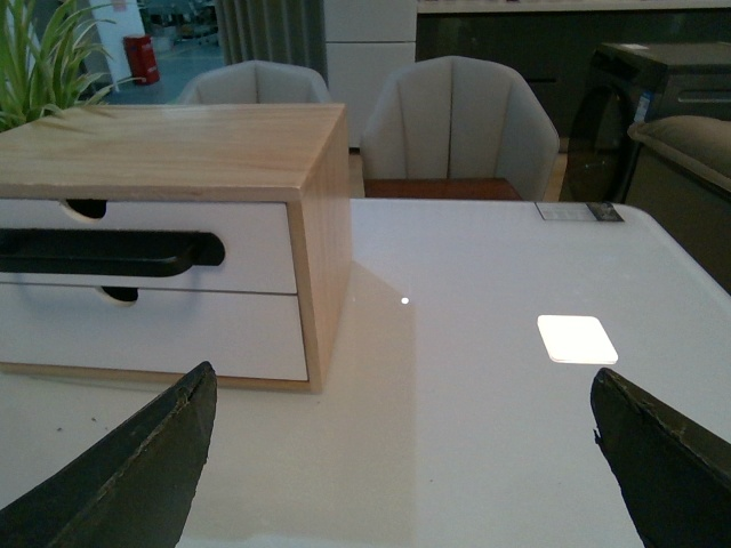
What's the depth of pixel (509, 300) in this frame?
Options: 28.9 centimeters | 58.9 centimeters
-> 58.9 centimeters
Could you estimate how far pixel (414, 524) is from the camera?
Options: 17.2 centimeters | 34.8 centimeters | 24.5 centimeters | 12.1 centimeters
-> 34.8 centimeters
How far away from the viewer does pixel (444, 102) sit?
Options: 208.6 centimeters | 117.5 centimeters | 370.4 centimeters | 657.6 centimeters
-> 117.5 centimeters
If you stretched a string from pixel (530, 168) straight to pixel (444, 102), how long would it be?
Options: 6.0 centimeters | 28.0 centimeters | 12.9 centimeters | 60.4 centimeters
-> 28.0 centimeters
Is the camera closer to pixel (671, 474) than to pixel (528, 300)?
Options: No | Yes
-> Yes
